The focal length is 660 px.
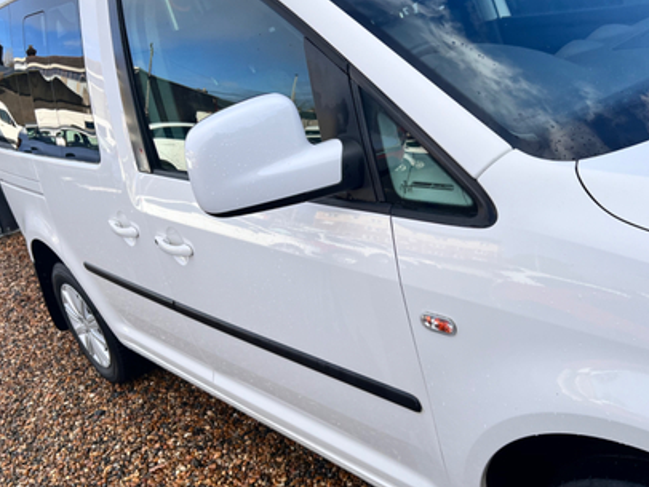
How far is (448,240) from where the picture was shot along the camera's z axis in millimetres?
1293

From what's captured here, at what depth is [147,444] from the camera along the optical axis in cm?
293

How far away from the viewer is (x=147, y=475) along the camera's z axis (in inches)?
108

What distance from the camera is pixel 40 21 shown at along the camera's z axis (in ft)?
8.40

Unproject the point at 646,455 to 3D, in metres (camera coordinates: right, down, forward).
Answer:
(0.59, 0.39, 1.17)

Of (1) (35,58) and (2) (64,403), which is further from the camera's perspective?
(2) (64,403)

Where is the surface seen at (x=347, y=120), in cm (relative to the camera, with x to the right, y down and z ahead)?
(5, -27, 144)

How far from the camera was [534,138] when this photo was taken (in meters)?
1.24

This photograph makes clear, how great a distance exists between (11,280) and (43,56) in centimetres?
338

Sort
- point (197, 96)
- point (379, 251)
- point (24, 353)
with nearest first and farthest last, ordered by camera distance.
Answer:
point (379, 251)
point (197, 96)
point (24, 353)

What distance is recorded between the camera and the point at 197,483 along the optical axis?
8.54 ft

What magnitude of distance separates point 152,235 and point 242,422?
1113 mm

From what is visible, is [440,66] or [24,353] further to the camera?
[24,353]

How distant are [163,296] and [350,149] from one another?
1.15m

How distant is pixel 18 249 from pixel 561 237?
19.5 ft

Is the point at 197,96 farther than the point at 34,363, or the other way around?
the point at 34,363

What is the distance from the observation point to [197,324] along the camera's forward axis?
7.16ft

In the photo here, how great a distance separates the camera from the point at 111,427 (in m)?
3.16

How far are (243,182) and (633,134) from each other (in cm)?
75

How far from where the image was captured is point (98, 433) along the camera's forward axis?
3.14m

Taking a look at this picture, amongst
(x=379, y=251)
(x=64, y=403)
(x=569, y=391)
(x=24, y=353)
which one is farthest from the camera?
(x=24, y=353)

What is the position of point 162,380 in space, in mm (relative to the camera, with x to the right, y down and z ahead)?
(-814, 694, 3378)

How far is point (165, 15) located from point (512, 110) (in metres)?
1.09
